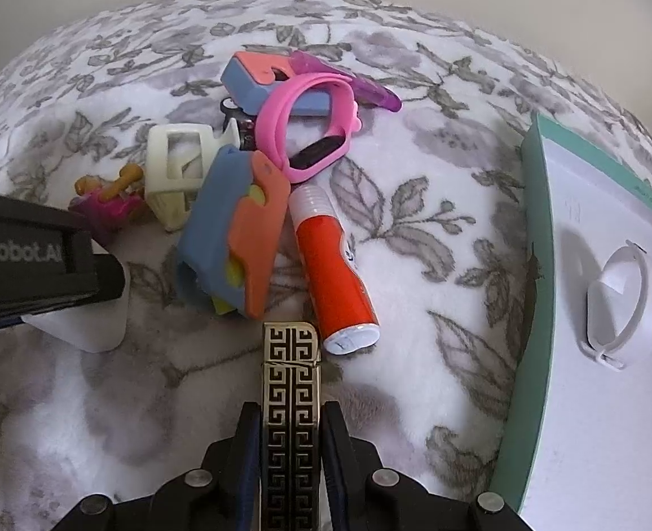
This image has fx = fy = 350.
Estimate the camera's range to the patterned lighter seen at 289,431.
10.5 cm
Now determine: the spot at pixel 246,64 or the spot at pixel 462,410, which is farther from the camera?
the spot at pixel 246,64
Say the depth of the tray seen at 531,318.
13.3 cm
Measure the spot at pixel 386,138 to the spot at pixel 462,410, straight line.
15.6 cm
How far away does the spot at pixel 168,136 sit from the point where this was shot?
15.8 cm
I need the actual distance from the tray seen at 531,318 to the spot at pixel 168,136, not the on-screen one.
19.3 cm
Can you tell how far the spot at pixel 542,120 is from the camera?
18.7 cm
So how far is the spot at pixel 230,382 from the patterned lighter seen at 289,431?
3.4 cm
